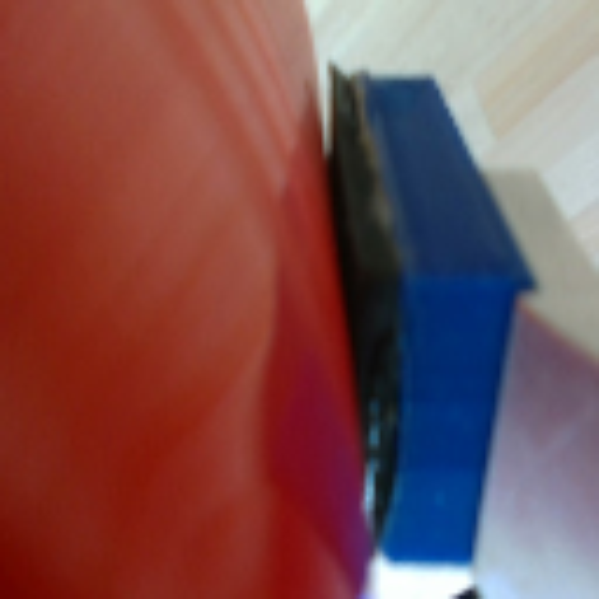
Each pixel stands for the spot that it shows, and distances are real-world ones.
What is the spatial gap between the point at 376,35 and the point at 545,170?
114 mm

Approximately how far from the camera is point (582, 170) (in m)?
0.312

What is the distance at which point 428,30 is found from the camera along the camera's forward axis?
26.1 cm

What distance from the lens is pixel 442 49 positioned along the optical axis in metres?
0.266

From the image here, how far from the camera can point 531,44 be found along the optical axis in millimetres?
270

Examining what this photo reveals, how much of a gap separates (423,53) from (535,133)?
7.3cm

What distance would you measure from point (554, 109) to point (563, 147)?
0.020m

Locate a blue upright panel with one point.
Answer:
[456, 306]

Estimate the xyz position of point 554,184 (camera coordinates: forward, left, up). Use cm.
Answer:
(31.6, -13.8, 4.6)

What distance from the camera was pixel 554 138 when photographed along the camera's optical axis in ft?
0.980

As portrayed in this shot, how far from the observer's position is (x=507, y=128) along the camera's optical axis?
293 millimetres

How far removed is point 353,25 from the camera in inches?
10.09

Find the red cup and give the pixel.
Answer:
(166,306)

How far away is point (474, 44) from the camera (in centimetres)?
26.7

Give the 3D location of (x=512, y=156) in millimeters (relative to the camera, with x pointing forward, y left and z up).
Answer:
(302, -110, 55)
